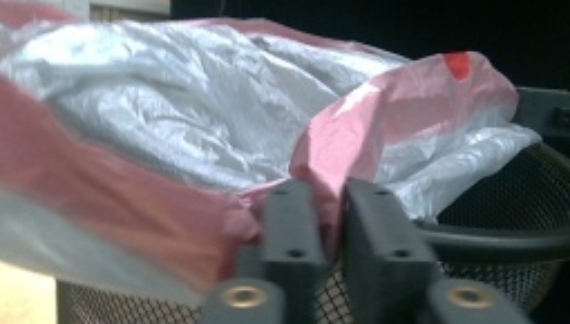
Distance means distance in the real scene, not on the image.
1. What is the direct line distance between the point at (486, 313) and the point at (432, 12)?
Approximately 132.2 centimeters.
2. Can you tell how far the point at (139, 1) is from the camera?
Approximately 169.6 centimeters.
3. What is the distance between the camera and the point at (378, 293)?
Approximately 7.7 centimeters.
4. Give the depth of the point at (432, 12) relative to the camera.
Approximately 127.4 centimeters.
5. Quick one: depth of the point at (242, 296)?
Approximately 7.1 centimeters.
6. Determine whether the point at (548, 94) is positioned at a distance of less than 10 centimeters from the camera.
Nope.
